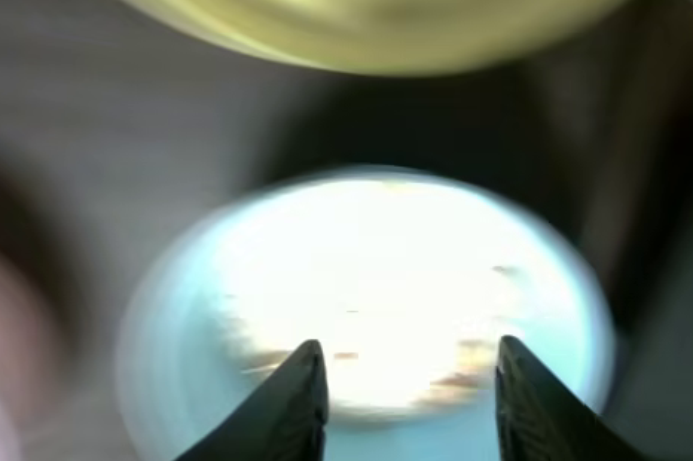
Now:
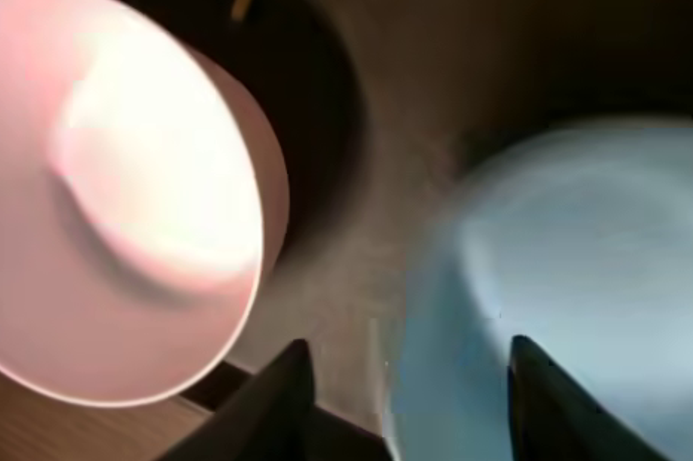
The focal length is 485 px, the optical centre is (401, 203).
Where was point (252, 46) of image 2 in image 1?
out of view
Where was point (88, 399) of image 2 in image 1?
out of view
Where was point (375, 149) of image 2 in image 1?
[95, 262]
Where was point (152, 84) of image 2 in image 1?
out of view
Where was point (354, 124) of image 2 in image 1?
[63, 245]
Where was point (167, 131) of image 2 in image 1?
out of view
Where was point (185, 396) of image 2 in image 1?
out of view
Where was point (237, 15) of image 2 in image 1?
out of view
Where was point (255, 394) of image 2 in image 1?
on the gripper
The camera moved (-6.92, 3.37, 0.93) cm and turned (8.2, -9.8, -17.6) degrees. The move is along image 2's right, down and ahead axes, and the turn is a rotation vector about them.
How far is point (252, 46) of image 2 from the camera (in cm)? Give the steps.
Same point in image 1: out of view, so can't triangulate
Estimated depth ≈ 16.2 cm
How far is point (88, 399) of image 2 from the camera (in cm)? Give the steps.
Same point in image 1: out of view, so can't triangulate
Estimated depth ≈ 14.5 cm
